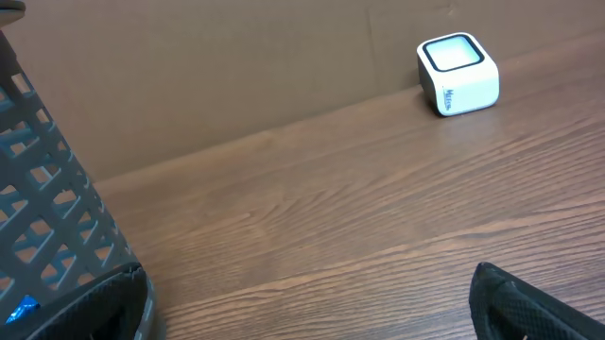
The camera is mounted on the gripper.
How far off is the basket wall near <47, 218> from the surface at <69, 223>?
=> 0.7 in.
Which of the spot near <457, 74> or the surface at <130, 73> is the shorter distance from the camera?
=> The spot near <457, 74>.
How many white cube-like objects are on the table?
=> Just one
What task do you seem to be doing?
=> It isn't clear, but it may involve moving something between the basket and the tabletop.
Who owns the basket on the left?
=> Can't tell from the photo
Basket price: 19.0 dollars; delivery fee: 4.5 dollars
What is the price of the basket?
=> The basket costs 19.0 dollars.
